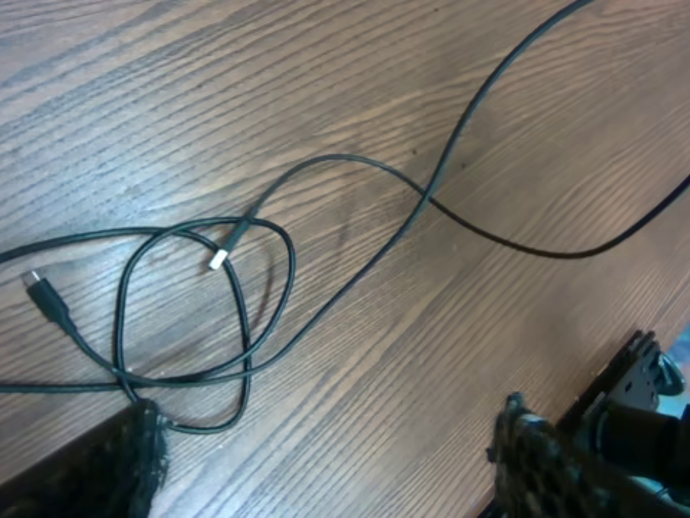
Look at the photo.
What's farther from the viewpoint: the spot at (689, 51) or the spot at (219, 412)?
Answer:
The spot at (689, 51)
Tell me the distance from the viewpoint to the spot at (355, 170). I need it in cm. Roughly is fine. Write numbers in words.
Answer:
Thirty-eight centimetres
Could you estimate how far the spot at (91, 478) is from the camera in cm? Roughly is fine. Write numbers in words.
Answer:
Seven centimetres
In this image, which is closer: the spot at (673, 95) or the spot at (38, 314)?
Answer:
The spot at (38, 314)
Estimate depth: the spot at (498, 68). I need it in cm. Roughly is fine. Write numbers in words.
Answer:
Forty-seven centimetres
